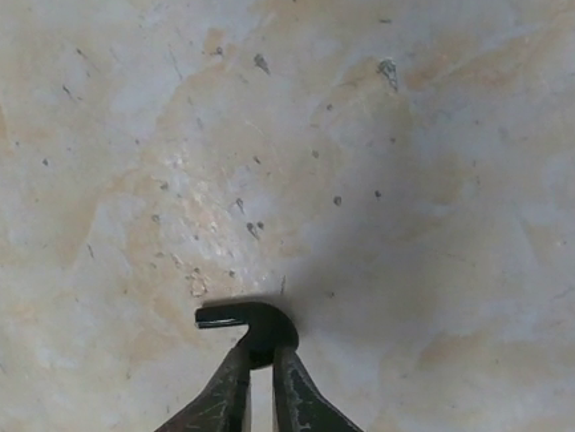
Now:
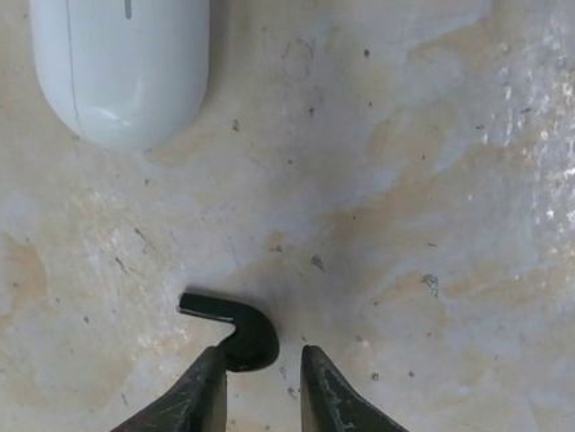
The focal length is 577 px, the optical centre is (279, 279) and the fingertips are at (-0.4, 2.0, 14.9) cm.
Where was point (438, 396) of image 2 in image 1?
[410, 222]
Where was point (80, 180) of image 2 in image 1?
out of view
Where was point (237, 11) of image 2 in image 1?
out of view
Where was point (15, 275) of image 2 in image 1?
out of view
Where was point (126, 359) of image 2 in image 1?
[87, 204]
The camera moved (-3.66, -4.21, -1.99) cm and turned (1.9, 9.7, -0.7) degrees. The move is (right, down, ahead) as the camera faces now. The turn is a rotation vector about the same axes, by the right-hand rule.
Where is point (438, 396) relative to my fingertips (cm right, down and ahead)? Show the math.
Same point in image 1: (410, 222)
Lens distortion: small
Without the rotation = (410, 222) rotated by (-1.9, -9.7, 0.7) degrees = (310, 243)
Parallax in y = 243 - 396 = -153 px
Pixels from centre = 243 - 279 = -36 px
Depth = (focal length * move down - pixels from centre * move ahead) / parallax = (577 * (-4.21) - (-36) * (-1.99)) / (-153) = (-2429.17 - 71.64) / (-153) = -2500.81 / (-153) = 16.3 cm
Right of the camera = (x - centre x) * depth / focal length = (438 - 279) * 16.3 / 577 = 4.5 cm
Down from the camera = (y - centre y) * depth / focal length = (396 - 279) * 16.3 / 577 = 3.3 cm
From the fingertips = (right, down, depth) - fingertips = (4.5, 3.3, 16.3) - (-0.4, 2.0, 14.9) = (4.9, 1.3, 1.4) cm
Between the fingers? no
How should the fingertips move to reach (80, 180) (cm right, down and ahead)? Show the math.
Same point in image 1: out of view, so can't triangulate
Depth ~ 15.8 cm
Right of the camera = (x - centre x) * depth / focal length = (80 - 279) * 15.8 / 577 = -5.4 cm
Down from the camera = (y - centre y) * depth / focal length = (180 - 279) * 15.8 / 577 = -2.7 cm
From the fingertips = (right, down, depth) - fingertips = (-5.4, -2.7, 15.8) - (-0.4, 2.0, 14.9) = (-5.0, -4.7, 0.9) cm
Between the fingers? no
